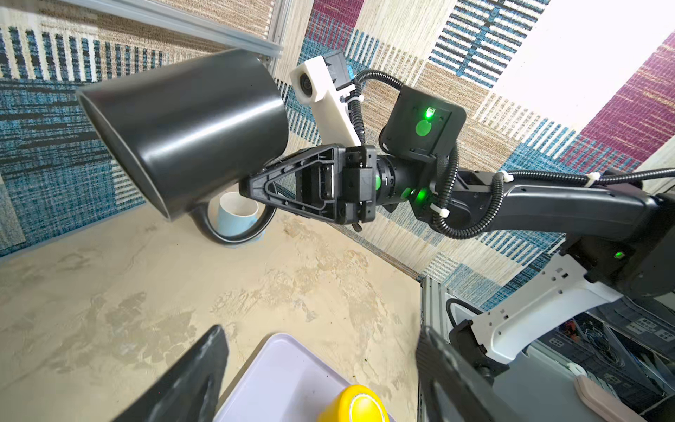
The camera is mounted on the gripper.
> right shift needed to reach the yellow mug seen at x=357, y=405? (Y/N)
Y
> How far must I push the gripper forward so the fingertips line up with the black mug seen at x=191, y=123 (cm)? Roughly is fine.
6 cm
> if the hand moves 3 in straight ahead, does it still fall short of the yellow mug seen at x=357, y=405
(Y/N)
Y
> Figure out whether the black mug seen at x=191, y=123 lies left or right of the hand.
left
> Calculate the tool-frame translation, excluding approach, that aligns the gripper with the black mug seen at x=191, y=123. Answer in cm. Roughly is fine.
left by 7 cm, then up by 7 cm
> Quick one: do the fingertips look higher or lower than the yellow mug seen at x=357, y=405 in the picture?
higher
